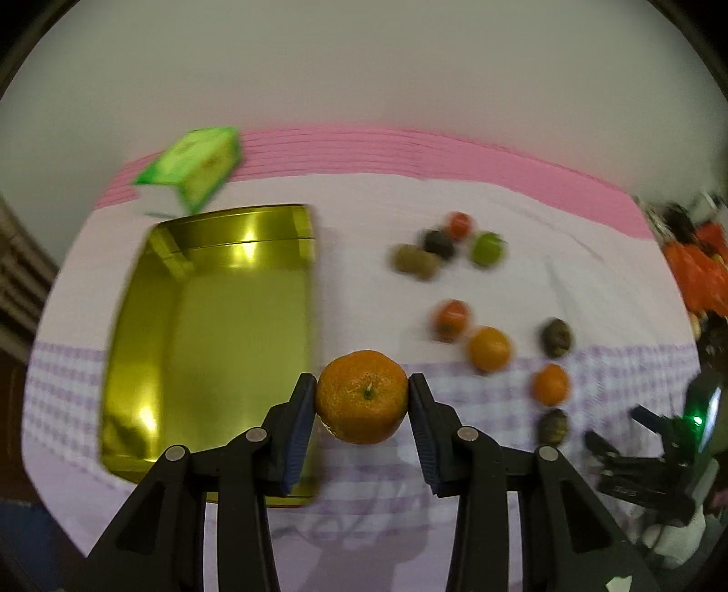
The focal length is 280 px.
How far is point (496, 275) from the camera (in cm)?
27.3
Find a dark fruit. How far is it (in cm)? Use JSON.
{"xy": [436, 241], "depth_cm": 24.9}
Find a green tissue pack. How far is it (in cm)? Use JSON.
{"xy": [180, 181], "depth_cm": 24.4}
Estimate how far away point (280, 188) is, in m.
0.32
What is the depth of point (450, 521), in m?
0.16
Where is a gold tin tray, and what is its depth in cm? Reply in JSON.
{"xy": [213, 342], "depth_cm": 21.7}
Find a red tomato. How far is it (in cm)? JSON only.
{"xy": [451, 319], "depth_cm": 21.7}
